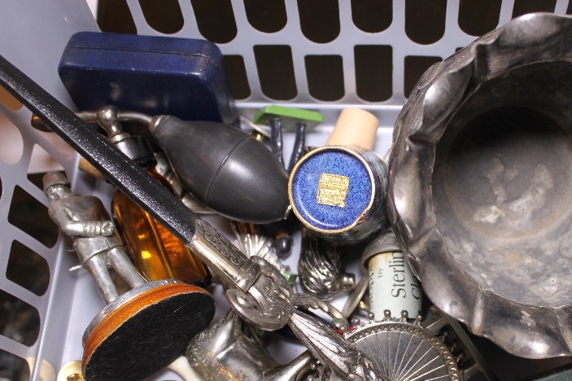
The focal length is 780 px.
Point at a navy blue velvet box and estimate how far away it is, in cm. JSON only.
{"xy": [147, 76], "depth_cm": 37.5}
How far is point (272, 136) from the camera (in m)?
0.418
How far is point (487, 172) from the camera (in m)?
0.389
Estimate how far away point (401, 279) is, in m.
0.376
